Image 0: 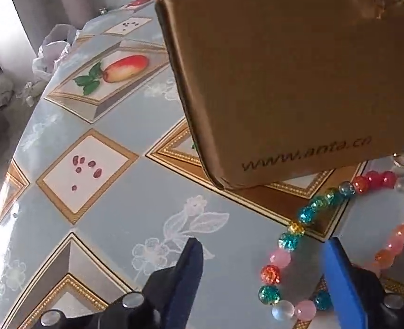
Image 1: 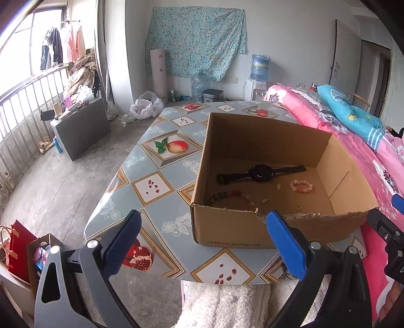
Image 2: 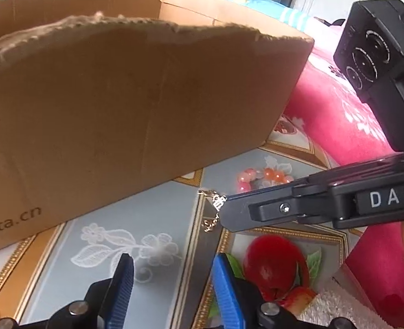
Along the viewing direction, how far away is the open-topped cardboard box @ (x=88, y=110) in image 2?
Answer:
Somewhere near 3.7 inches.
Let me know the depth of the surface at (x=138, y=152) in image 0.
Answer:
Looks like 8.4 inches.
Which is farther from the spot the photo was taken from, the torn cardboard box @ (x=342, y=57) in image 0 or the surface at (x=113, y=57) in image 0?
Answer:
The surface at (x=113, y=57) in image 0, I'd say.
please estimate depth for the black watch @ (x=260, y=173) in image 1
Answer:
About 12.3 inches from the camera.
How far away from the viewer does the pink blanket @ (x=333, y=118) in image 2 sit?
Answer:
I'd estimate 13.1 inches.
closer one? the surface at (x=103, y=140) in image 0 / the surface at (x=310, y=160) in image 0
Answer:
The surface at (x=310, y=160) in image 0 is the nearer one.
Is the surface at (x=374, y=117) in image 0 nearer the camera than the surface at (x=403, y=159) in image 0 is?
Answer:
Yes
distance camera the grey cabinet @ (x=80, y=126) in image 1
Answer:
Maybe 42.5 inches.
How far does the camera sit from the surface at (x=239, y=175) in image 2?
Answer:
7.6 inches from the camera.
